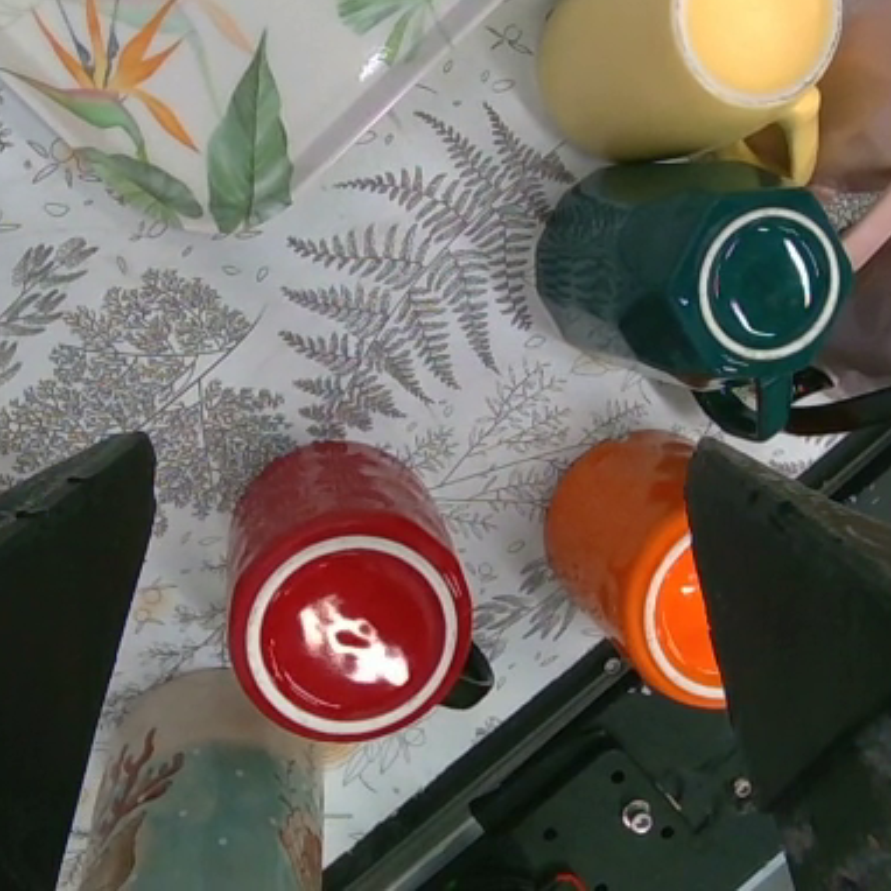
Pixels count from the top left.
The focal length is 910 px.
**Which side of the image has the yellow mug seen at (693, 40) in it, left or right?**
right

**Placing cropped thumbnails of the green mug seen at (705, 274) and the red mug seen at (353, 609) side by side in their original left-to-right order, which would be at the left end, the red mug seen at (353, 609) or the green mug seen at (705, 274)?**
the red mug

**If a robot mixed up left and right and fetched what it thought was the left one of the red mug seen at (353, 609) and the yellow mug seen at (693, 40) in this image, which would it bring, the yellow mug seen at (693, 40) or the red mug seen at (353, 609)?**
the yellow mug

